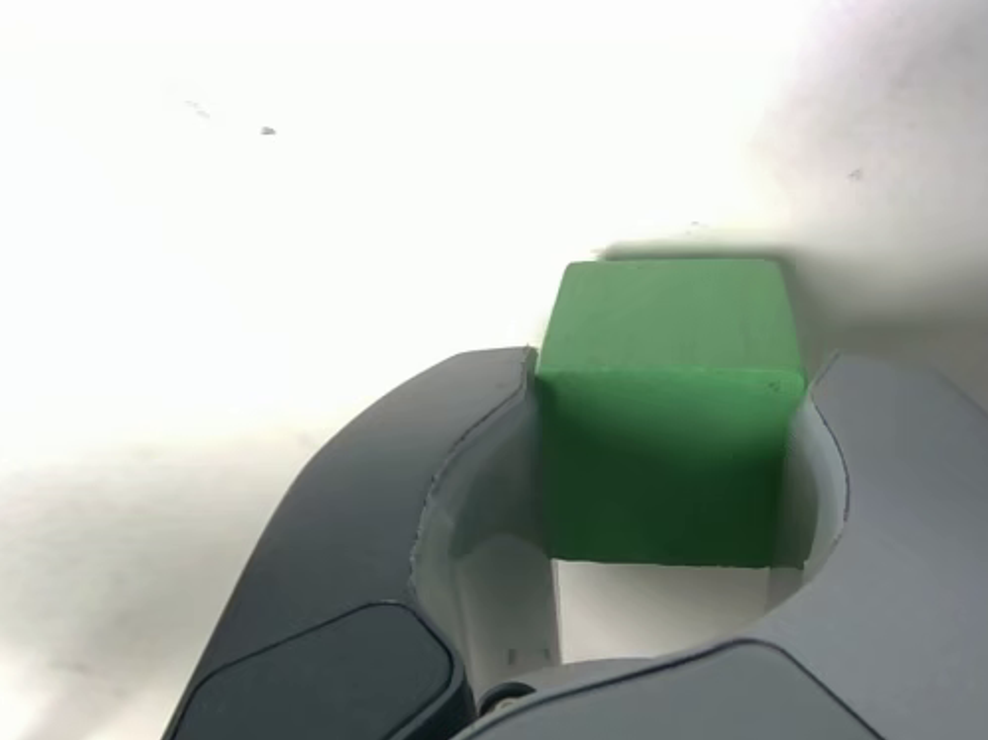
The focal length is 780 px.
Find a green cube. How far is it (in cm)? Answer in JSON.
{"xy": [672, 382], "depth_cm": 10.5}
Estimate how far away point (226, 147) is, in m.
0.162
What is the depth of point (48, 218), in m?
0.180
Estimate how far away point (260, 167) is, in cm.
16.2
